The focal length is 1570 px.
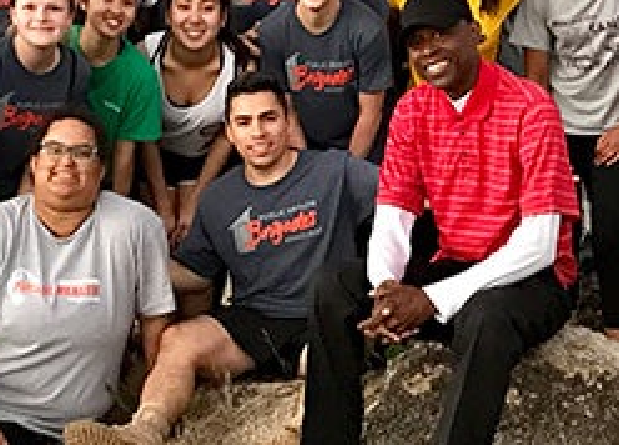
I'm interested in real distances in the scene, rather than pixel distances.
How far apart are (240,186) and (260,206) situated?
13cm

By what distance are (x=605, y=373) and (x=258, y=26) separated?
2289 millimetres

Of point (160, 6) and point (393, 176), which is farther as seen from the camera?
point (160, 6)

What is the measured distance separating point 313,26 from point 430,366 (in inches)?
65.5

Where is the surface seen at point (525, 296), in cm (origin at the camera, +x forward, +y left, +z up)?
(537, -74, -25)

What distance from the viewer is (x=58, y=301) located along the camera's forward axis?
20.7 feet

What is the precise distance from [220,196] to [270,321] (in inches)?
23.1

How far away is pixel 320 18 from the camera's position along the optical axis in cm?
697

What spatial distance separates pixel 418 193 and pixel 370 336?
547 millimetres

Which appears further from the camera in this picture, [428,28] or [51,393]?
[51,393]

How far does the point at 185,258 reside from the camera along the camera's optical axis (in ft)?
22.6

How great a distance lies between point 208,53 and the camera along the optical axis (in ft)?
23.3

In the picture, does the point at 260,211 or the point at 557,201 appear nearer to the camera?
the point at 557,201

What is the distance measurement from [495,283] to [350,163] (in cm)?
154

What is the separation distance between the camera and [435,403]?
6.17 m

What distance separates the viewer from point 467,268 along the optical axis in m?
5.60

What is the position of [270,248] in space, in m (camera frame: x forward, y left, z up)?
(6.75, 0.16, -0.11)

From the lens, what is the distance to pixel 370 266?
552cm

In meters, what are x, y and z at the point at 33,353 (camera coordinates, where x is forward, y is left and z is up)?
(6.39, 1.10, -0.52)

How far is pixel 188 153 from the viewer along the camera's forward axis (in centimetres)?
723

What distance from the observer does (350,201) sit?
22.1 ft
